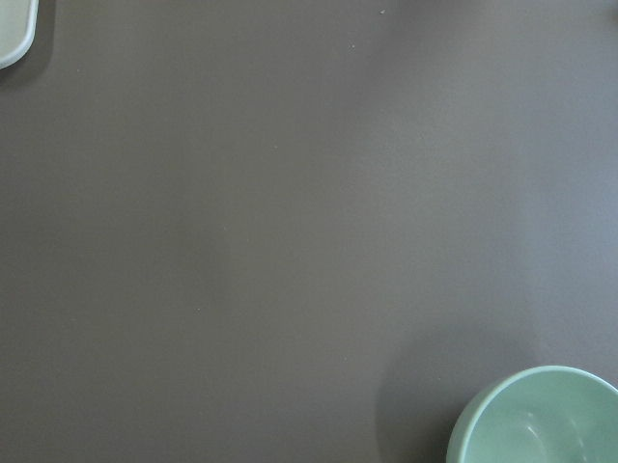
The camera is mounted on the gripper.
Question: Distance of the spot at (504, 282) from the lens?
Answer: 33.9 centimetres

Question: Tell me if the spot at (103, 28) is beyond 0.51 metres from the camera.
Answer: no

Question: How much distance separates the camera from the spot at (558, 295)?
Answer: 34.4 centimetres

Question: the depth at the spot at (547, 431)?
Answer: 30.4 centimetres

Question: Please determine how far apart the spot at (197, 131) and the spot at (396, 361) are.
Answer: 21.6 centimetres

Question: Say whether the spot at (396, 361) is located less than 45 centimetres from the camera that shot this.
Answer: yes

